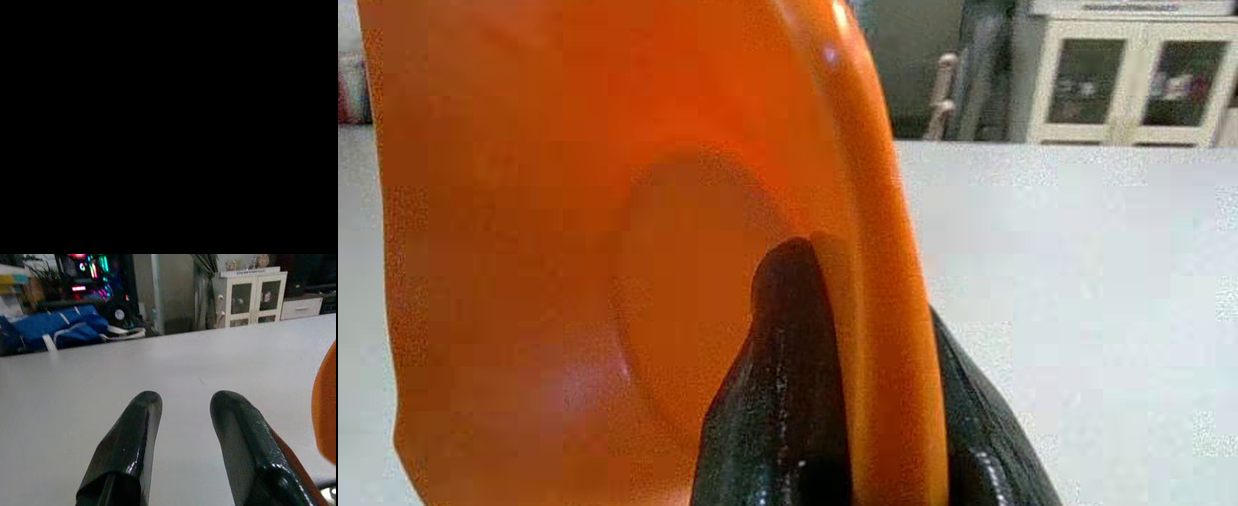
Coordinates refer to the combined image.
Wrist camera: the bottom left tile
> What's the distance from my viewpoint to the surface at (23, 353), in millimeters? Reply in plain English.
The surface at (23, 353) has a depth from the camera of 828 mm.
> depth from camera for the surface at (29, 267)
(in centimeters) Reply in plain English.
From the viewpoint of this photo, the surface at (29, 267) is 116.9 cm away.
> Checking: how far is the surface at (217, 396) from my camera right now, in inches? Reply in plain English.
Seen from the camera, the surface at (217, 396) lies at a depth of 3.8 in.
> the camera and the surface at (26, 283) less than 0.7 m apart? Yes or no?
No.
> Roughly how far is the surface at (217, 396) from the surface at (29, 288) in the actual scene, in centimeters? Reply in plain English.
distance from the surface at (217, 396) to the surface at (29, 288) is roughly 136.5 cm
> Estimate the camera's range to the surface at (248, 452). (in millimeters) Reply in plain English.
The camera is separated from the surface at (248, 452) by 63 mm.
